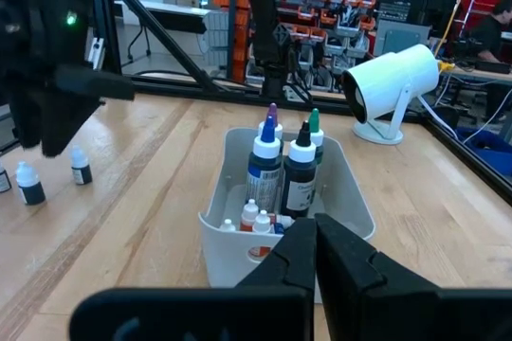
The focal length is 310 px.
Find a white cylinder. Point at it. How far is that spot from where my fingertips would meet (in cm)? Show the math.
Where the fingertips would meet: at (314, 224), depth ≈ 10.9 cm
White cylinder: at (375, 80), depth ≈ 54.2 cm
Ahead = object depth - fingertip depth = 54.2 - 10.9 = 43.3 cm
Right of the fingertips ≈ 15.1 cm
Down from the fingertips ≈ -18.1 cm
Straight-line distance = sqrt(ahead^2 + right^2 + down^2) = sqrt(43.3^2 + 15.1^2 + (-18.1)^2) = 49.3 cm
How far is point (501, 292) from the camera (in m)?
0.04
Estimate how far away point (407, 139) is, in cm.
64.1
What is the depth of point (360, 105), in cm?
59.9
